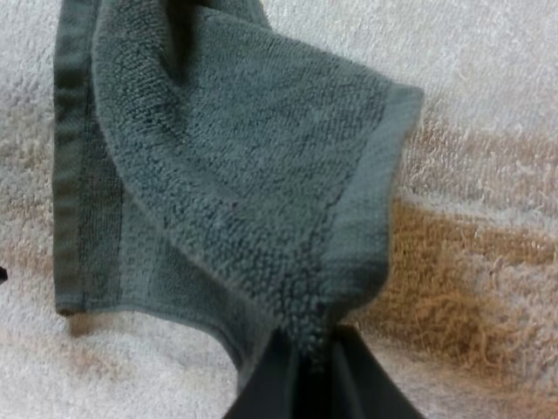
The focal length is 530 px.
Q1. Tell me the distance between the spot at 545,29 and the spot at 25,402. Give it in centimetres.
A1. Approx. 31.6 centimetres.

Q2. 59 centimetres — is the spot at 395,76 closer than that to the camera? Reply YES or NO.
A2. YES.

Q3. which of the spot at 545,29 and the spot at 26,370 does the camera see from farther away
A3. The spot at 26,370.

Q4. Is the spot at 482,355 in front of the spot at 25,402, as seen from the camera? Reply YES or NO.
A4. YES.

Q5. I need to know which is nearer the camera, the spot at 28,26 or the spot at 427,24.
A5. The spot at 427,24.

